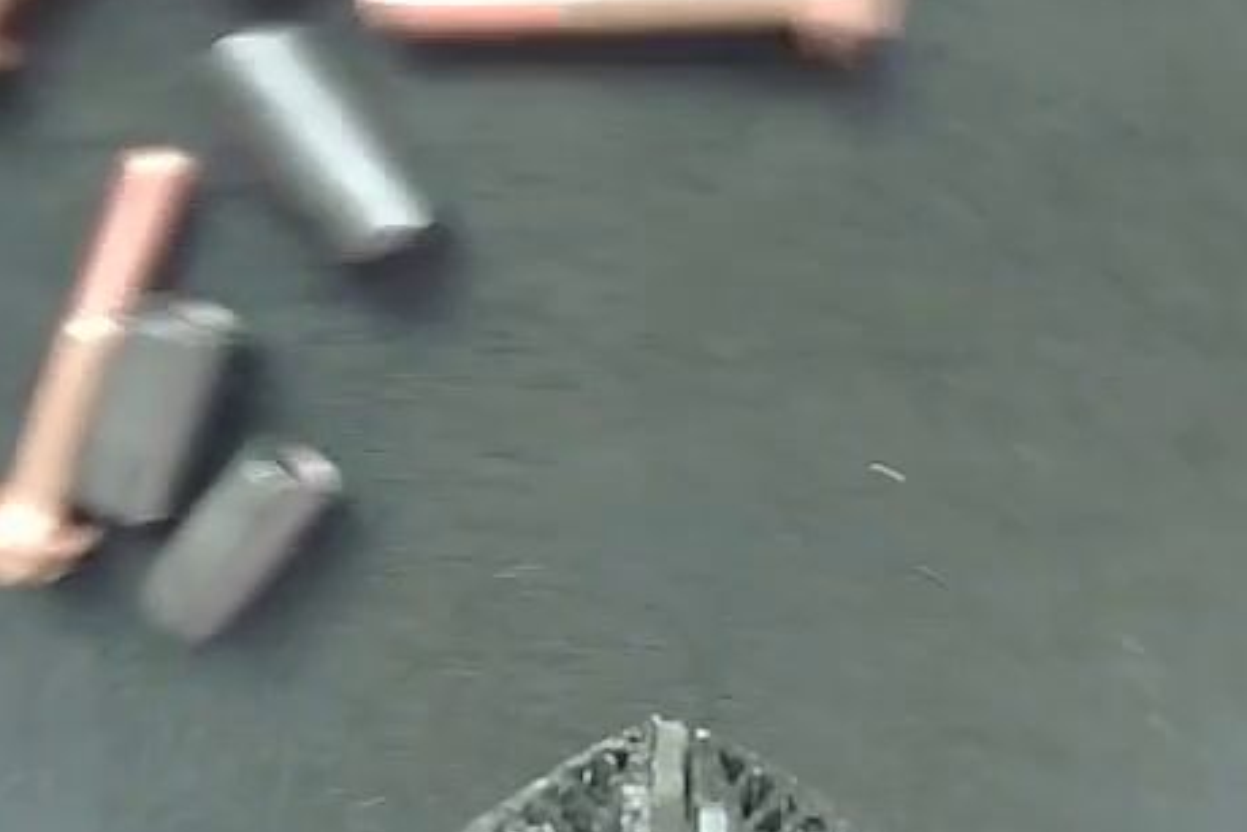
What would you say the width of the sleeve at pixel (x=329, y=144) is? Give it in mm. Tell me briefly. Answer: 19 mm or so.
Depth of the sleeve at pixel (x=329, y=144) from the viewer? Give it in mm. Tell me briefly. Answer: I'd say 188 mm.
